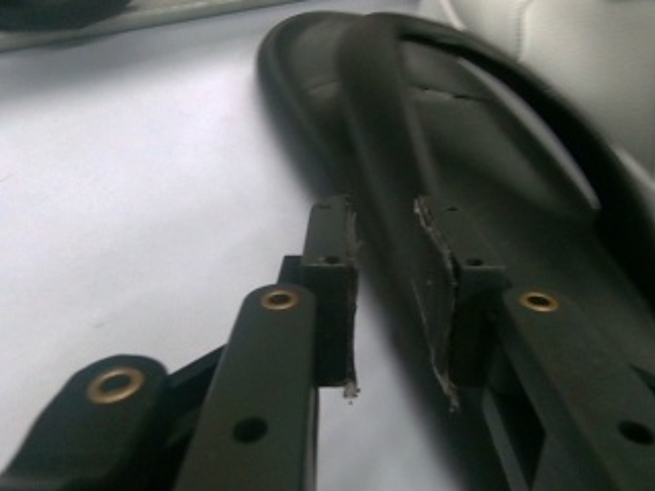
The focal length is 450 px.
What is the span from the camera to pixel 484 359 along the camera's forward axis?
0.280ft

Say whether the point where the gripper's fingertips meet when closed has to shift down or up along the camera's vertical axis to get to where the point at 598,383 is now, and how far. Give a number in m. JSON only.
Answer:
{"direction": "down", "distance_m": 0.023}

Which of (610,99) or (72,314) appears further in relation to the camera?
(610,99)

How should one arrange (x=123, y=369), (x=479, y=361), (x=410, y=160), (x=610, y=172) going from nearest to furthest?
(x=123, y=369) < (x=479, y=361) < (x=410, y=160) < (x=610, y=172)

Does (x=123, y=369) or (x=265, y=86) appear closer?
(x=123, y=369)

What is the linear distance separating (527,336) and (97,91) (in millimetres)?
216

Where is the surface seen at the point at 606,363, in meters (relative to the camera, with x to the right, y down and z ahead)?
(0.040, 0.017, 0.060)

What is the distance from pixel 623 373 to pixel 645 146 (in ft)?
0.528

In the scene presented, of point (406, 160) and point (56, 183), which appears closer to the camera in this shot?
point (406, 160)

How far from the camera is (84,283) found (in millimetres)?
156

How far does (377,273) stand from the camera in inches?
6.50

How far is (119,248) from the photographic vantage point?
6.51 inches

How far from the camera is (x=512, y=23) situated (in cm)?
21.5

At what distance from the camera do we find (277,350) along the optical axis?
66 mm

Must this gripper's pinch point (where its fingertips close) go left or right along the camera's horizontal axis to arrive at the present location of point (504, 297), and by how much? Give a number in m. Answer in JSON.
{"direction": "right", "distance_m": 0.020}

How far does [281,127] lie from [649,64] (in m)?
0.159

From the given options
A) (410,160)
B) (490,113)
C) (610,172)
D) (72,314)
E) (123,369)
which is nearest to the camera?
(123,369)

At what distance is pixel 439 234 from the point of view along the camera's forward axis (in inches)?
3.73

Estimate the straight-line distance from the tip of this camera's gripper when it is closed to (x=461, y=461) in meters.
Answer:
0.086

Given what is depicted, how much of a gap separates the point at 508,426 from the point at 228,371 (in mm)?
47

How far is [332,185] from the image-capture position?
0.172m

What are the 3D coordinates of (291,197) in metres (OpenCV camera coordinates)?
(-0.015, -0.020, 0.191)

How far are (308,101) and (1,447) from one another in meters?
0.160

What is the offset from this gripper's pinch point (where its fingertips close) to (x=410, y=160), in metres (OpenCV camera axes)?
(0.012, -0.019, 0.017)

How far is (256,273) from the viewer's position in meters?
0.167

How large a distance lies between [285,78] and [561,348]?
17.6cm

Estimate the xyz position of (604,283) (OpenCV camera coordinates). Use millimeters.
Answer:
(107, 15, 165)
